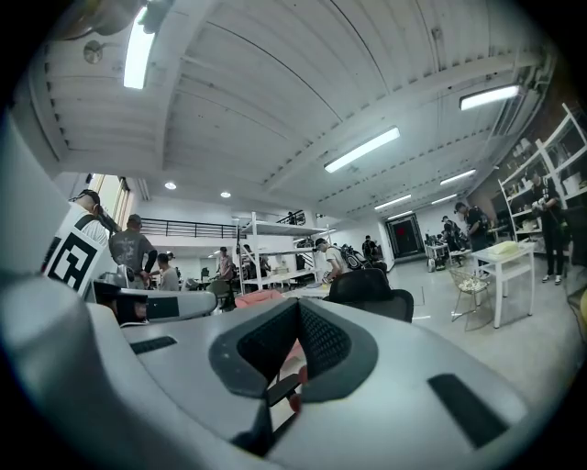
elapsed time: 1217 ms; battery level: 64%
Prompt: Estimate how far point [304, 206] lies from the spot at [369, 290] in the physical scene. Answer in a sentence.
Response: I get 340 centimeters.

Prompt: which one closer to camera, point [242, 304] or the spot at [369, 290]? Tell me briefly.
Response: Looks like the spot at [369, 290].

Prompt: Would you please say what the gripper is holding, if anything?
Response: The gripper does not appear to be holding anything.

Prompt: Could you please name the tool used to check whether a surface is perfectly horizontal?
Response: A spirit level

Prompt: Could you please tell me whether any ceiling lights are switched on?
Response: Yes, several ceiling lights are on.

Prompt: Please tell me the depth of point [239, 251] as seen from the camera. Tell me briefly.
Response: 223 centimeters or so.

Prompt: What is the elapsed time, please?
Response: 1217 ms

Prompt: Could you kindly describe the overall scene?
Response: This is a wide fisheye view of a large indoor workspace with a white ceiling and white shelving. Several people are standing or working around the room, and a white table stands on the right. The grey and black gripper fills the foreground.

